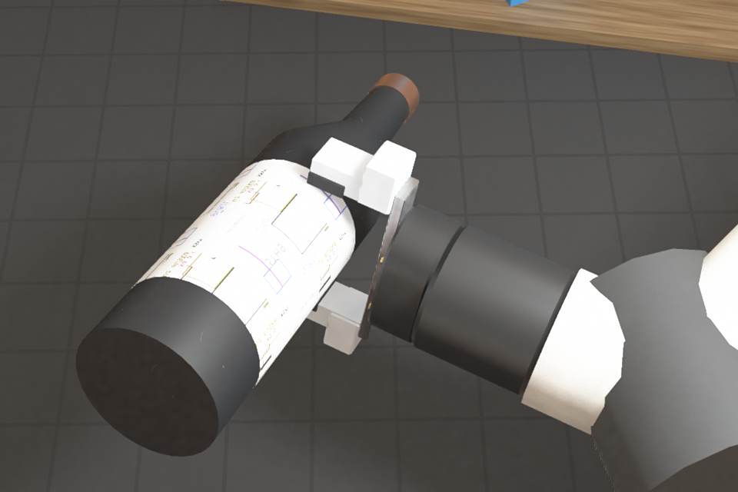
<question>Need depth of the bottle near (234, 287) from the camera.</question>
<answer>~0.571m</answer>
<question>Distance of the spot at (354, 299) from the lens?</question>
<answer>~0.691m</answer>
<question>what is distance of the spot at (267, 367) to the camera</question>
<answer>~0.590m</answer>
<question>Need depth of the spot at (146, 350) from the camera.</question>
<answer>~0.541m</answer>
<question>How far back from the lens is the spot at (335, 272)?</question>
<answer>~0.645m</answer>
